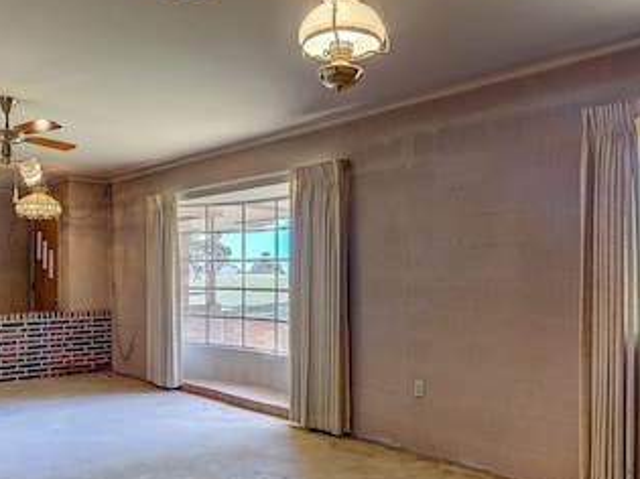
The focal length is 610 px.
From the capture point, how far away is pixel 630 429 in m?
3.26

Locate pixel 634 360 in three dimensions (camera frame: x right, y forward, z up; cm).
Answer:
(164, 329, -64)

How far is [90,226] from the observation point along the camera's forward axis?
801 centimetres

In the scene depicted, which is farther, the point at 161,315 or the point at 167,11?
the point at 161,315

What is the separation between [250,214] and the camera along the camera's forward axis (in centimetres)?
711

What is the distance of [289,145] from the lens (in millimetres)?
5477

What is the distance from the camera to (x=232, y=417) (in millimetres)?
5473

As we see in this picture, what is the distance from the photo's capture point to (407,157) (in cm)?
457

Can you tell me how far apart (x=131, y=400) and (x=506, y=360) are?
154 inches

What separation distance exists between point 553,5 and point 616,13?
13.7 inches

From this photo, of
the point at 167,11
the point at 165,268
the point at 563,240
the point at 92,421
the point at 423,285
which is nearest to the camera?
the point at 167,11

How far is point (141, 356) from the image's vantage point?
7414 mm

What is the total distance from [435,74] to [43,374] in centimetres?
593

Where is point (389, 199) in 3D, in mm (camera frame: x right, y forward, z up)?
(508, 4693, 287)

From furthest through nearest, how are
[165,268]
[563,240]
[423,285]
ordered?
[165,268], [423,285], [563,240]

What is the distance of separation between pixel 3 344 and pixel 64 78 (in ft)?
14.4

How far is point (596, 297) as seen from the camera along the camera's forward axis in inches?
135

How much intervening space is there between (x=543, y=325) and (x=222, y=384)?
13.4ft

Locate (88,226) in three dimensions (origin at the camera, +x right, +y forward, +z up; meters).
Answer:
(-3.08, 7.98, 0.16)

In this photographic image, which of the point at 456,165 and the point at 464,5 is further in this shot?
the point at 456,165

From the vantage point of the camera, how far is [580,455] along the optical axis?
11.5 ft

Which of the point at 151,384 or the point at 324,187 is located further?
the point at 151,384

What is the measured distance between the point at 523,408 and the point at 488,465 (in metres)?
0.48
